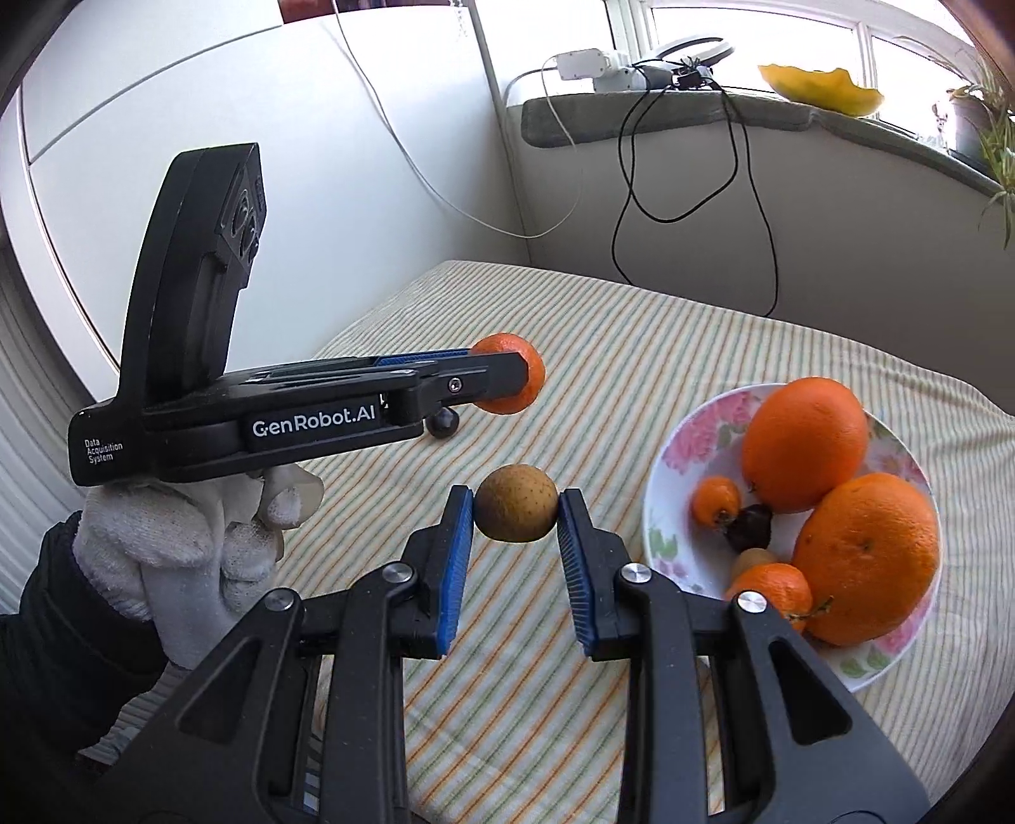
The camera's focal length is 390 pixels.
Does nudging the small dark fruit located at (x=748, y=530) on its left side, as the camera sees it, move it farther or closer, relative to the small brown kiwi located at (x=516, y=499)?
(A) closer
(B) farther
(B) farther

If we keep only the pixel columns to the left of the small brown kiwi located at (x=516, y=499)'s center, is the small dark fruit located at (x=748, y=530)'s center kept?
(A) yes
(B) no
(B) no

